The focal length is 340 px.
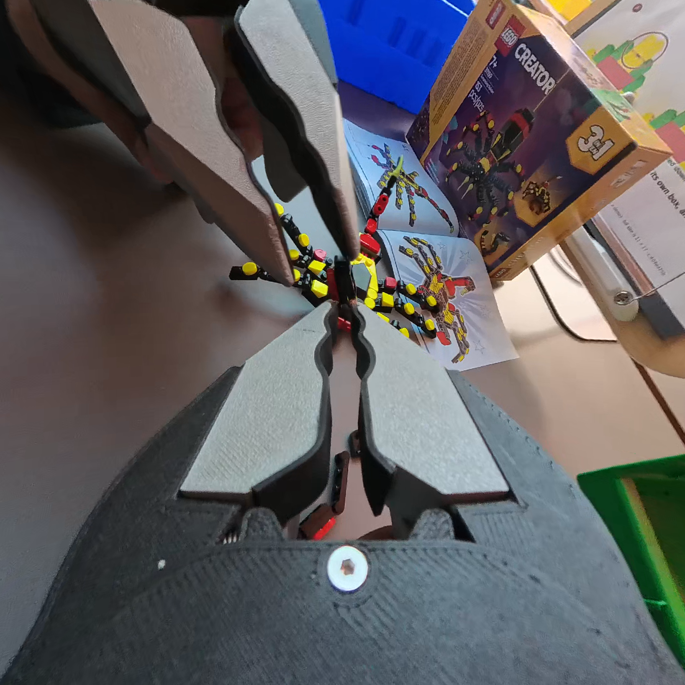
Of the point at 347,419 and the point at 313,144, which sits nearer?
the point at 313,144

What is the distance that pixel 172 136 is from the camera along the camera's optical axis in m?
0.103

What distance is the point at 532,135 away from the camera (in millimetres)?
248

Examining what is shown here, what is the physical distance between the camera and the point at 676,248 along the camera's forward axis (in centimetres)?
25.5

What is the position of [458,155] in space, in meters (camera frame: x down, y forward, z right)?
(-0.176, 0.313, 0.110)

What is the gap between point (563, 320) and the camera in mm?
337

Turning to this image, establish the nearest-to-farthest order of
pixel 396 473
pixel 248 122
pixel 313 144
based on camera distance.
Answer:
1. pixel 396 473
2. pixel 313 144
3. pixel 248 122

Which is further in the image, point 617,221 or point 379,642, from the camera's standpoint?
point 617,221

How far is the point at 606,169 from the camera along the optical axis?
0.690 ft

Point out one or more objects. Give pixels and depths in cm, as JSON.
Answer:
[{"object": "stand", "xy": [682, 109], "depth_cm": 26.1}, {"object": "blue bin", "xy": [378, 21], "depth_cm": 32.4}]

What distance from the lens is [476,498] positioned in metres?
0.064

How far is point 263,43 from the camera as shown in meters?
0.119

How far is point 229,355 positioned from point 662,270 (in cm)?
32.4

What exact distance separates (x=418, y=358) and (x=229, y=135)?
94mm

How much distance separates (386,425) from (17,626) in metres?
0.139

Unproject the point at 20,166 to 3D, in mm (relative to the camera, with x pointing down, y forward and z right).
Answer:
(-93, 178, -170)

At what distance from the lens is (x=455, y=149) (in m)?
0.315

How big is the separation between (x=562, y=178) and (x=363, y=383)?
0.781ft
